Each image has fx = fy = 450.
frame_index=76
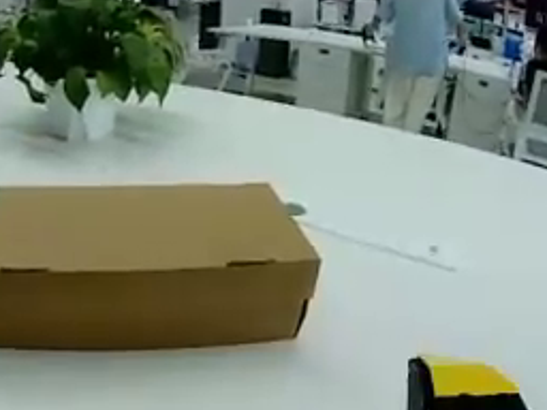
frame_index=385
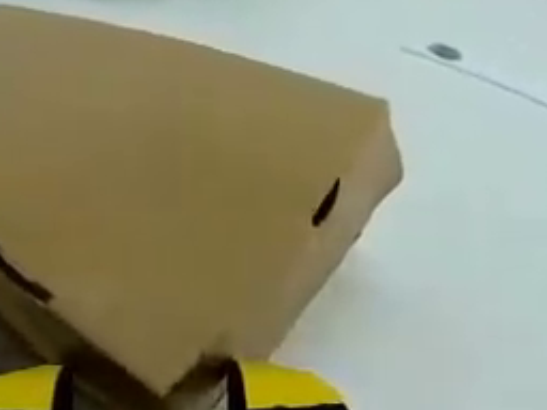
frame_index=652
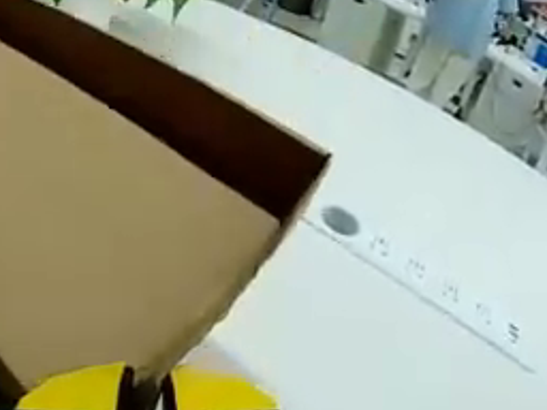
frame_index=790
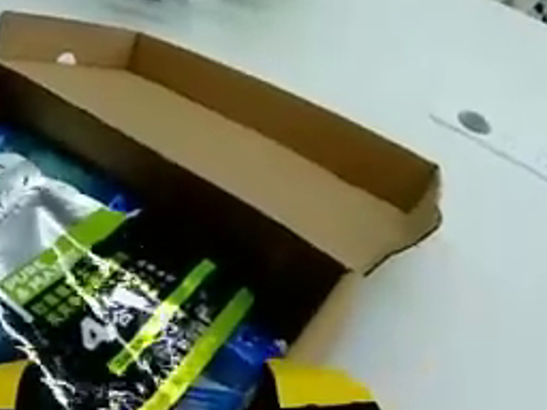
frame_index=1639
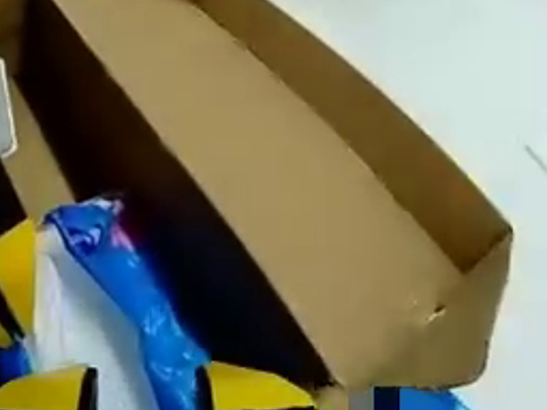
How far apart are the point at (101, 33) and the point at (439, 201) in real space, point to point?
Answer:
About 20.6 centimetres, straight-line.
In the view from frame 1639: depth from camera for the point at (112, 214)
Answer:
The depth is 18.2 centimetres.
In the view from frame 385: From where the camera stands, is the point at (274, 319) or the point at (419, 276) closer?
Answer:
The nearer one is the point at (274, 319).
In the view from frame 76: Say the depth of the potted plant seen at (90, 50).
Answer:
It's roughly 70.0 centimetres from the lens.
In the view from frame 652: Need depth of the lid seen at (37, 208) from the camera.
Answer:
18.0 centimetres from the camera.
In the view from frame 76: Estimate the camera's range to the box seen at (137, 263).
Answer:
Somewhere near 32.9 centimetres.
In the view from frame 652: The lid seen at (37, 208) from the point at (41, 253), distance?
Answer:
My estimate is 2.6 centimetres.
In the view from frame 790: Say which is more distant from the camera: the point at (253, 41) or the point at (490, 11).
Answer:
The point at (490, 11), it's more distant.
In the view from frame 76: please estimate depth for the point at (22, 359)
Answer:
32.3 centimetres or so.
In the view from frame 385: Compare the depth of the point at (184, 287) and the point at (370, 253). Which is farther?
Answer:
The point at (370, 253) lies farther out.
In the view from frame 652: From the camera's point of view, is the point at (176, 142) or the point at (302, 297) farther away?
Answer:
The point at (302, 297) is deeper.
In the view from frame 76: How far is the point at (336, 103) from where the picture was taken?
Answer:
327.3 centimetres or so.
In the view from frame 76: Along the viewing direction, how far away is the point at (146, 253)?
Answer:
Roughly 34.4 centimetres.
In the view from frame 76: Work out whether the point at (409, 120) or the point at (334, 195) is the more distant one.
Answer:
Probably the point at (409, 120).
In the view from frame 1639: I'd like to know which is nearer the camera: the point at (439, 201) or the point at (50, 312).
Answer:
I'd say the point at (50, 312).
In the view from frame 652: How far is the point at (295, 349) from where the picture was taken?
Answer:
It's roughly 29.1 centimetres from the lens.
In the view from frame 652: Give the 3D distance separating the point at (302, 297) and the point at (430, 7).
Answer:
My estimate is 257.9 centimetres.
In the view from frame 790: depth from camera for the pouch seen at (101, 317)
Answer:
The depth is 17.4 centimetres.
